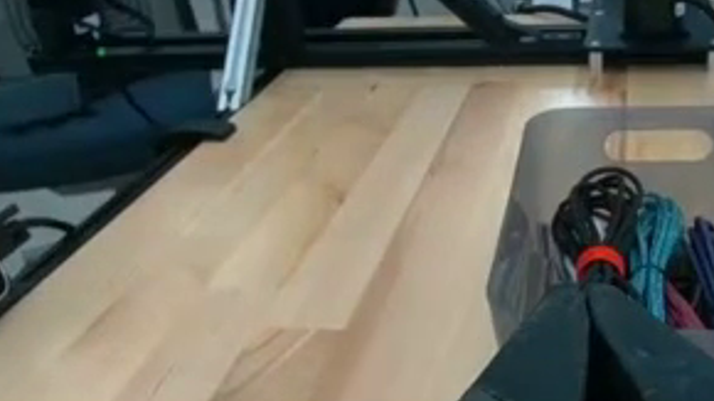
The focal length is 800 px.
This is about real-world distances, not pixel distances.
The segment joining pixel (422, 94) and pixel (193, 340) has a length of 35.1 centimeters.
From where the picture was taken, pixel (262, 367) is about 40.0 centimeters away.
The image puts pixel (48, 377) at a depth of 42.2 centimeters.
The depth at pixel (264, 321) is 43.6 centimeters.
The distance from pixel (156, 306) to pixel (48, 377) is 6.4 centimeters.
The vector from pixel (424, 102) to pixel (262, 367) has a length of 35.3 centimeters.
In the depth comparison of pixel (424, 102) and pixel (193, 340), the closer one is pixel (193, 340).
